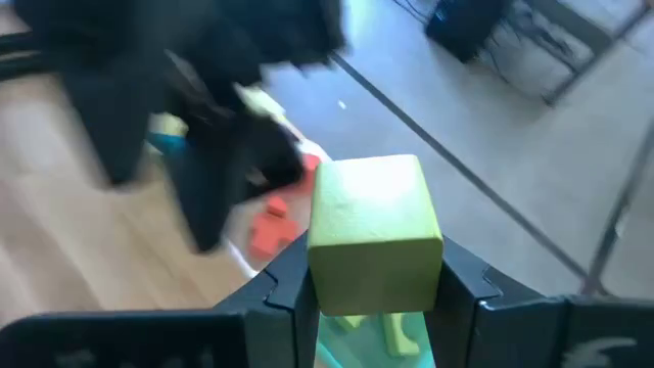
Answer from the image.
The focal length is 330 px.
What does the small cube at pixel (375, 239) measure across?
31 millimetres
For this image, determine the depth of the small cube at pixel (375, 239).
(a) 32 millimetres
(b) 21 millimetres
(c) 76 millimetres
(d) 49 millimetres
c
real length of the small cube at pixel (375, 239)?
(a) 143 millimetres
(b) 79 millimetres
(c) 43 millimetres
c
